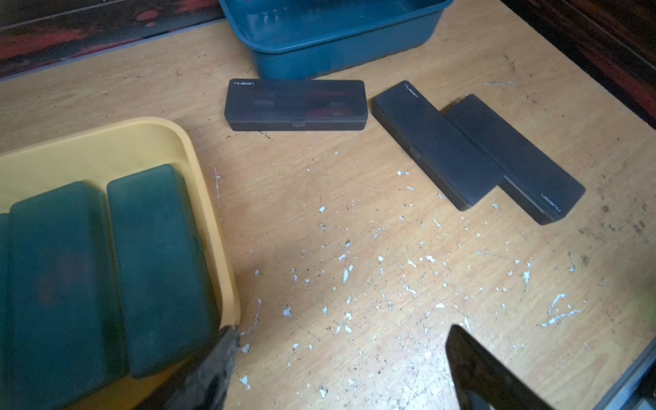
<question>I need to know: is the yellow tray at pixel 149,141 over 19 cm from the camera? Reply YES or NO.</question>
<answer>YES.</answer>
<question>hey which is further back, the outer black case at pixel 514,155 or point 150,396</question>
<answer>The outer black case at pixel 514,155 sits farther back.</answer>
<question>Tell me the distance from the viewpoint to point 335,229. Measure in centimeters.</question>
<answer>28.2 cm.</answer>
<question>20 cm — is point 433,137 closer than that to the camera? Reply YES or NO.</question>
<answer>NO.</answer>
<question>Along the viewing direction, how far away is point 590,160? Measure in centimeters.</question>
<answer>Roughly 35.3 cm.</answer>
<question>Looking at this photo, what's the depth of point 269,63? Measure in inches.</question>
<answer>Somewhere near 12.4 in.</answer>
